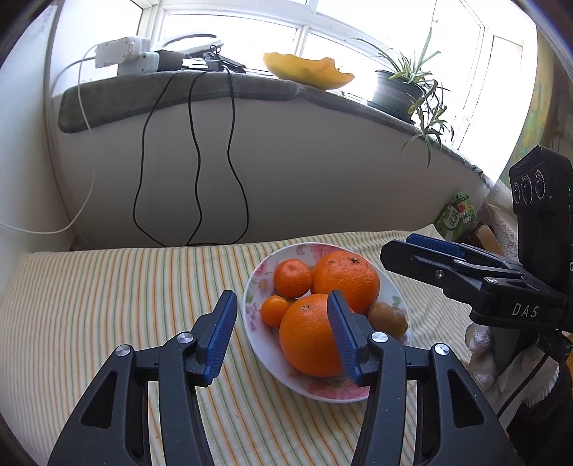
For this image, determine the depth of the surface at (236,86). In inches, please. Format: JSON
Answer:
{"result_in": 10.7}
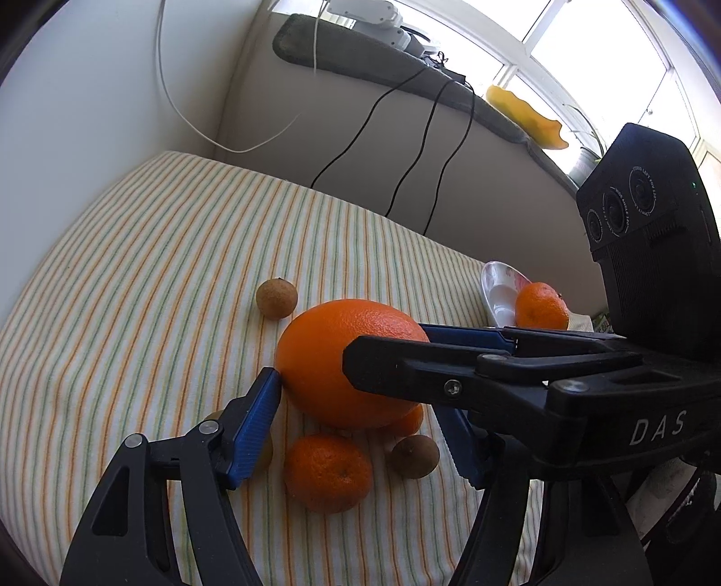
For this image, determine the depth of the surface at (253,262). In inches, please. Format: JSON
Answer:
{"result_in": 7.1}
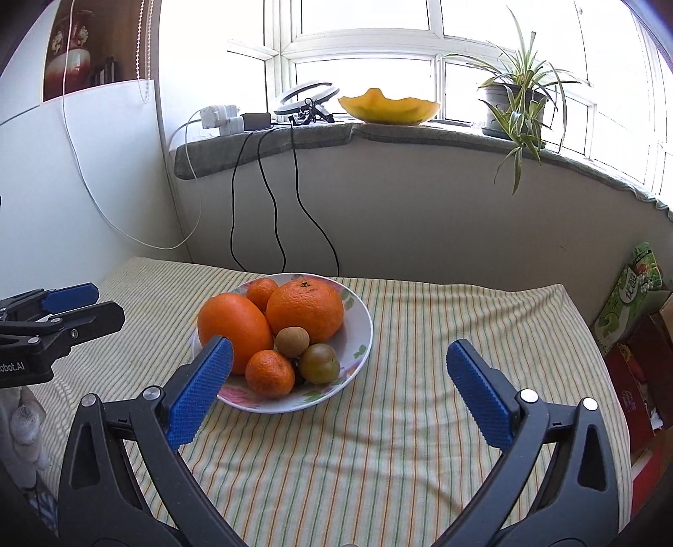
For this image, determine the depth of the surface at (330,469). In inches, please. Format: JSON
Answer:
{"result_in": 5.7}
